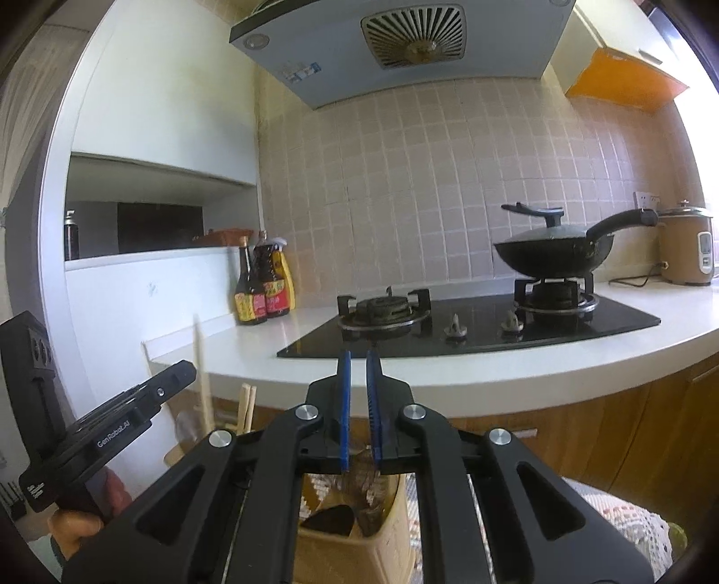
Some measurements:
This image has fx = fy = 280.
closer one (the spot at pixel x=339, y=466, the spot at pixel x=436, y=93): spot at pixel x=339, y=466
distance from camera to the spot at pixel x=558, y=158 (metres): 0.673
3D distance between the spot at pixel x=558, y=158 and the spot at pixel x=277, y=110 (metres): 1.097
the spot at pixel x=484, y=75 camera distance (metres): 0.678
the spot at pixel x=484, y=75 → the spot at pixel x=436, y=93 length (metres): 0.208
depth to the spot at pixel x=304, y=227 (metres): 0.986
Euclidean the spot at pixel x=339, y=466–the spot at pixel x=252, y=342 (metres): 0.587
